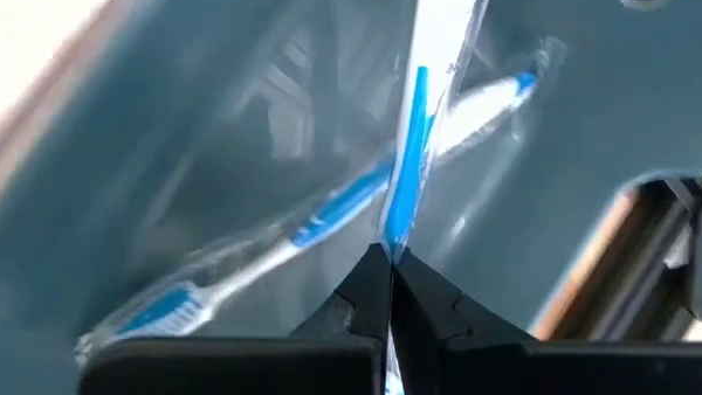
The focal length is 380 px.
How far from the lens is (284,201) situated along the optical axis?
0.145 metres

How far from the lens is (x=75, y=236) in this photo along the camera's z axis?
0.124 metres

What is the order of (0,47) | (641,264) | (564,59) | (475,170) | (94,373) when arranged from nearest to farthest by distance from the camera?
(94,373) < (0,47) < (564,59) < (475,170) < (641,264)

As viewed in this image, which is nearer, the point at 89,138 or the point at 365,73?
the point at 89,138

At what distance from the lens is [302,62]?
0.138 meters

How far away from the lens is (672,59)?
118mm

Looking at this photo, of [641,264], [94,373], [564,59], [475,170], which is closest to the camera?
[94,373]

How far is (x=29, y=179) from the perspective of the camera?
117 mm

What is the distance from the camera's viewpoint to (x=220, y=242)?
14.0 centimetres

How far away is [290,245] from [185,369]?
112 mm

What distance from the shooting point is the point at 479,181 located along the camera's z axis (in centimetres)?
17.4

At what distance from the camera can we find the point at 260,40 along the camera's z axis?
0.132m

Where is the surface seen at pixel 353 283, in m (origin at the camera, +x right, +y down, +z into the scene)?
(0.001, 0.018, 0.079)

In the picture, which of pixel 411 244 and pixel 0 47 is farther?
pixel 411 244

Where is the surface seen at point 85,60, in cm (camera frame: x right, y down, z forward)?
(-8.2, -4.3, 11.7)

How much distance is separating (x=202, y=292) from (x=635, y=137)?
168mm

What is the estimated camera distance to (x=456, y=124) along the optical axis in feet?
0.529

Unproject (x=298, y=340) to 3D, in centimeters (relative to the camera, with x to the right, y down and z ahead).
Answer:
(-0.5, 1.3, 3.6)

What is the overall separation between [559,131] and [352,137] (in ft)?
0.301

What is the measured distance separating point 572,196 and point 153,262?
16.6cm

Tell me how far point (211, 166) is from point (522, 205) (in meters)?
0.134

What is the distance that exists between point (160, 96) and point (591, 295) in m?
0.230

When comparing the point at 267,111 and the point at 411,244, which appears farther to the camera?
the point at 411,244
